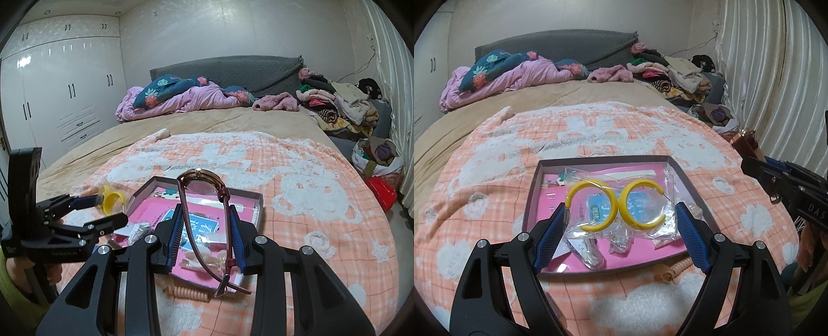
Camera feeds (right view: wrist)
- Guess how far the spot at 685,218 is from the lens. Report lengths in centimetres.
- It's about 9.2 cm away.
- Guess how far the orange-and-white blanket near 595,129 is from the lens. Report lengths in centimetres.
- It's about 51.8 cm away.
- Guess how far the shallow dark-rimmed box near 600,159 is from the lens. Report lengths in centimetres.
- It's about 34.3 cm away.
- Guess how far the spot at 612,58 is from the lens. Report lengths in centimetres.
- It's about 164.1 cm away.
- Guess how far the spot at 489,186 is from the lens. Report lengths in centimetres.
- It's about 24.5 cm away.
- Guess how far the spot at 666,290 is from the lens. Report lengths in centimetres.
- It's about 17.4 cm away.
